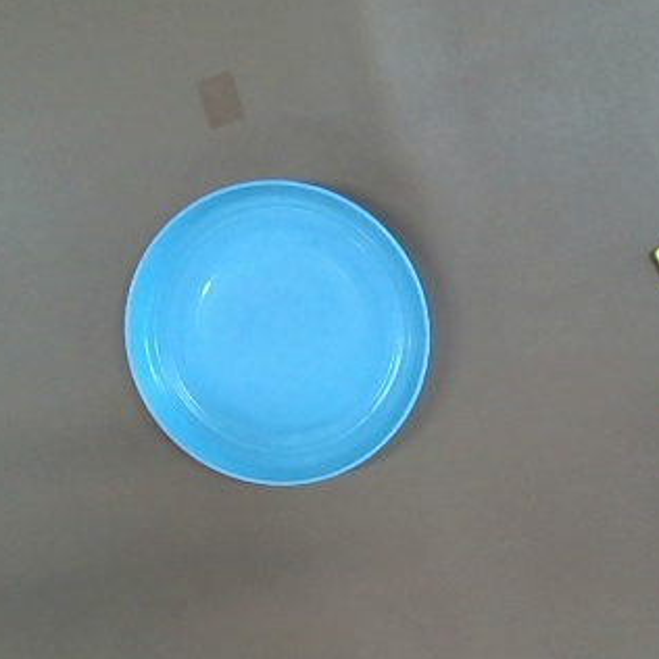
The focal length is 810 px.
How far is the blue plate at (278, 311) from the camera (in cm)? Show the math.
Real size ≈ 19.7 cm
Opposite edges: (277, 182), (277, 484)
Apparent size = 484 − 182 = 302 px
Distance = focal length × real size ÷ apparent size = 810 × 19.7 ÷ 302 = 52.8 cm
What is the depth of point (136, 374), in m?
0.53
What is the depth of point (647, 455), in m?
0.56
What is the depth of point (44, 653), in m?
0.61
